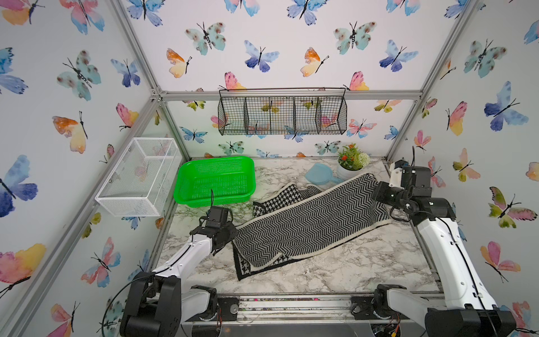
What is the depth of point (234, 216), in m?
0.993
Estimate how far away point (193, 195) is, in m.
1.066
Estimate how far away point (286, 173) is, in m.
1.165
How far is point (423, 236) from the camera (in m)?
0.499
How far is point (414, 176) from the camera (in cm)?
55.1
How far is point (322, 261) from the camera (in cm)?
86.8
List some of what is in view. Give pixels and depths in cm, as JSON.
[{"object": "green plastic basket", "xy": [202, 182], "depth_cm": 112.3}, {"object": "white wire mesh basket", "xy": [144, 172], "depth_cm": 77.9}]
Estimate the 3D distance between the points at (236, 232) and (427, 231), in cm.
59.7
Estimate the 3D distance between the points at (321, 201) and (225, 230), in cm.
42.3
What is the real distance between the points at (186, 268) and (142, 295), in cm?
9.4
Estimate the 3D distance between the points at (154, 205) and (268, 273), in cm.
49.0
